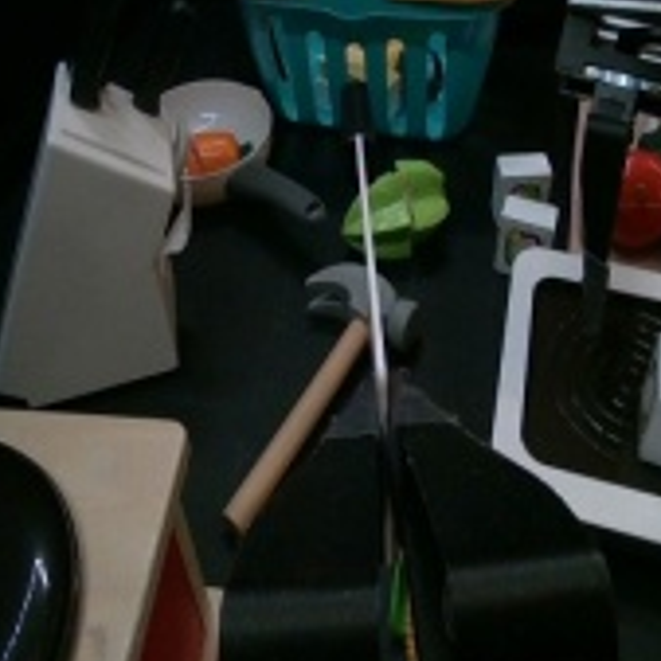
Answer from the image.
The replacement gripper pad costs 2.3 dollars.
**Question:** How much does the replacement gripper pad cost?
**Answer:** 2.3 dollars

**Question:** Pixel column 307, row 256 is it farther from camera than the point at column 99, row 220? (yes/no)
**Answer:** Yes.

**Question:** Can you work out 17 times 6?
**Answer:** 102

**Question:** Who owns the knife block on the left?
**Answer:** I can't tell from the photo.

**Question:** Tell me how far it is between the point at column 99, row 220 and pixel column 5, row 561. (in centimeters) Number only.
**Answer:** 19.3

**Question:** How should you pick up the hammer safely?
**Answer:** Grip it firmly around the wooden handle and allow for the head possibly being heavier.

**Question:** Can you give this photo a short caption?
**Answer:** A toy-like hammer lies on a dark surface among a knife block, a small pan and a teal basket.

